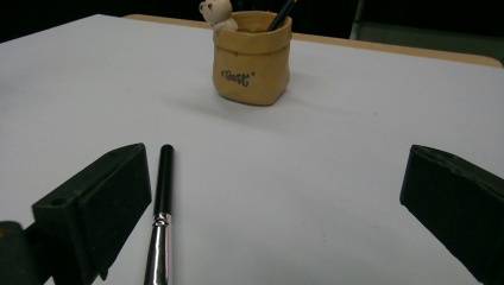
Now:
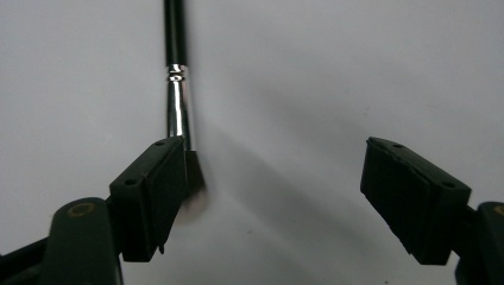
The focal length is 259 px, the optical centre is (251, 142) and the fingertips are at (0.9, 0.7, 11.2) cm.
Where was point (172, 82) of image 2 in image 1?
[157, 227]
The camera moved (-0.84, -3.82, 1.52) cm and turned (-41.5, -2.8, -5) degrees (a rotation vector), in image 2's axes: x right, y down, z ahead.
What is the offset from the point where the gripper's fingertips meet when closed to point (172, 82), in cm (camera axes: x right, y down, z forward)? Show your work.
Same point in image 1: (157, 227)
Lens distortion: small
With the camera's turn undone = (157, 227) rotated by (41.5, 2.8, 5) degrees = (169, 22)
Shift in y = 22 - 82 = -60 px
Pixels from centre = 22 - 142 = -120 px
Depth = (focal length × move down - pixels from centre × move ahead) / shift = (259 × (-3.82) - (-120) × 1.52) / (-60) = (-989.38 - (-182.4)) / (-60) = -806.98 / (-60) = 13.4 cm
Right of the camera = (x - centre x) × depth / focal length = (172 - 251) × 13.4 / 259 = -4.1 cm
Down from the camera = (y - centre y) × depth / focal length = (82 - 142) × 13.4 / 259 = -3.1 cm
Offset = (right, down, depth) - fingertips = (-4.1, -3.1, 13.4) - (0.9, 0.7, 11.2) = (-5.0, -3.8, 2.2) cm
If I closed now, would that point be between the fingertips? no
